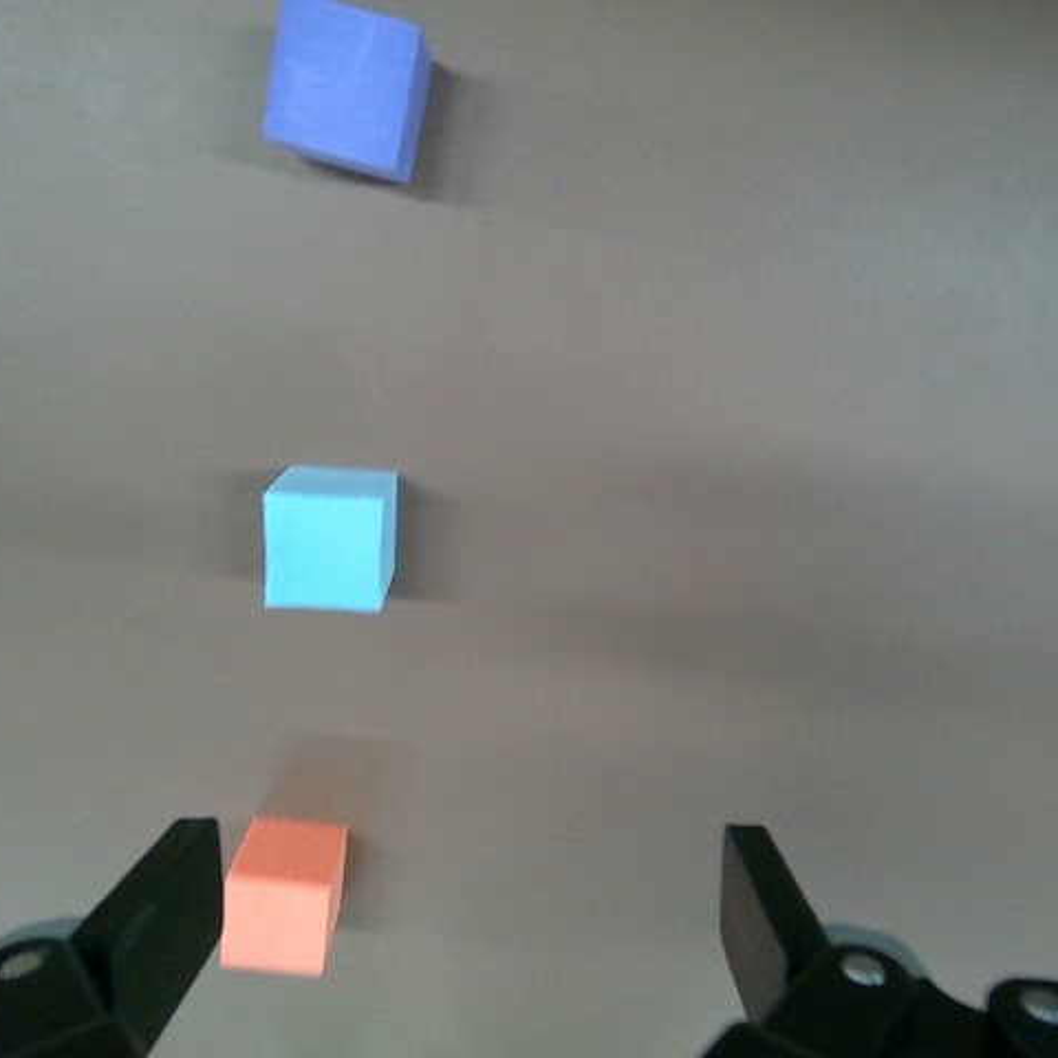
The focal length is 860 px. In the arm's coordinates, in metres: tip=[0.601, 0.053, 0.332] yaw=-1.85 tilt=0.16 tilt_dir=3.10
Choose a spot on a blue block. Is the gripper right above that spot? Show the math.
Blue block: pixel (351, 67)
Where the gripper would land: (489, 482)
Gap right in the image ≈ -0.055 m
Gap up in the image ≈ 0.200 m
Image right, in the arm's axes = (cos(yaw), sin(yaw)) = (cos(-1.85), sin(-1.85)) = (-0.276, -0.961)
Image up, in the arm's axes = (-sin(yaw), cos(yaw)) = (0.961, -0.276)
Move = gap right · image right + gap up · image up = -0.055 · (-0.276, -0.961) + 0.200 · (0.961, -0.276) = (0.207, -0.002) m
Target = tip + move = (0.601, 0.053) + (0.207, -0.002) = (0.808, 0.051) m
Distance to move = √(0.207² + (-0.002)²) = 0.207 m
Lined up (within 0.02 m)? 0.207 ≥ 0.02, so no
